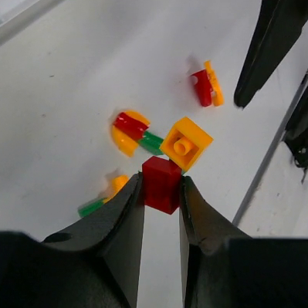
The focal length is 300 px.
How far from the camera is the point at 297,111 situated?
0.134 meters

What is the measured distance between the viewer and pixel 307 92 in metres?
0.130

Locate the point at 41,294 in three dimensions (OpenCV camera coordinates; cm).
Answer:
(-1.1, 1.4, 3.1)

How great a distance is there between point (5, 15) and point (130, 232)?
28.3 centimetres

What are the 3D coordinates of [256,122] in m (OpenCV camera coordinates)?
(0.168, -0.052, 0.487)

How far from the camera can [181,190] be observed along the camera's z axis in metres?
0.128

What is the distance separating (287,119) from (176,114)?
0.265 meters

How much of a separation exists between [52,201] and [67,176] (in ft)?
0.089

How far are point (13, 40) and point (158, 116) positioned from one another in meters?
0.174

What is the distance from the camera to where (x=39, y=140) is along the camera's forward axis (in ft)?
0.969

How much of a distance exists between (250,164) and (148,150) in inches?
7.73

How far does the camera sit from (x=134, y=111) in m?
0.349

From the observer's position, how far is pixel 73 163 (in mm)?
312

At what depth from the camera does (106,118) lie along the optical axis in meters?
0.336

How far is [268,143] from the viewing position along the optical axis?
0.502 m

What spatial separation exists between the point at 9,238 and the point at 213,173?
1.309 feet

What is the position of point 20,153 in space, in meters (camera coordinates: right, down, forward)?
(-0.122, -0.001, 0.285)

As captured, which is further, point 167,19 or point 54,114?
point 167,19

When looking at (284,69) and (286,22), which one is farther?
(284,69)

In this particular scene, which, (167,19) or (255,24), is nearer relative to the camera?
(167,19)

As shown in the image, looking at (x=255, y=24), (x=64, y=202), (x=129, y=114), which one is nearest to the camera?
(x=64, y=202)

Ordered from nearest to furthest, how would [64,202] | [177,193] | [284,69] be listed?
[177,193] < [64,202] < [284,69]

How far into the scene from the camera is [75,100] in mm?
319
